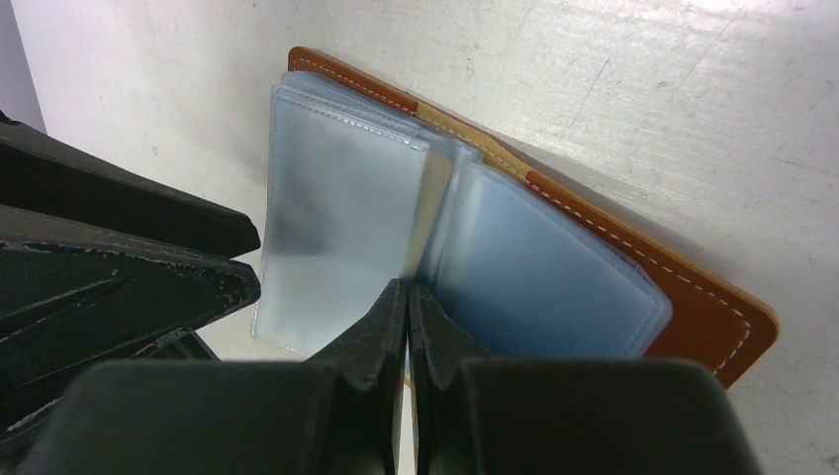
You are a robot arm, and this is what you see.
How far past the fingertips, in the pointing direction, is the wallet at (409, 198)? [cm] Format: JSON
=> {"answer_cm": 1.1}
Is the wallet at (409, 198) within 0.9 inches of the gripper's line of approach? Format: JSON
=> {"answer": false}
